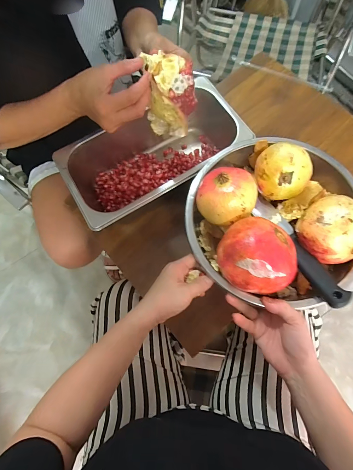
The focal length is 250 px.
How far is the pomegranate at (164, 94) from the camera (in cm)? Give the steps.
Endpoints: (161, 50), (172, 137)
Actual size ≈ 12.5 cm
Size in the image = √((172 − 161)² + (137 − 50)²) = 88 px
Depth = focal length × actual size / size in the image = 250 × 12.5 / 88 = 35.5 cm
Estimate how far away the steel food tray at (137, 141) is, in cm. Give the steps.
Endpoints: (71, 195), (233, 109)
Actual size ≈ 35.1 cm
Size in the image = √((233 − 71)² + (195 − 109)²) = 183 px
Depth = focal length × actual size / size in the image = 250 × 35.1 / 183 = 48.0 cm
